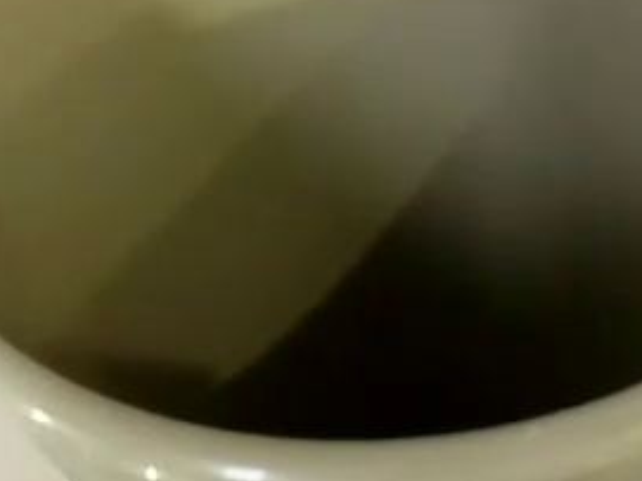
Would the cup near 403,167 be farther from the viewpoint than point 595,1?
yep
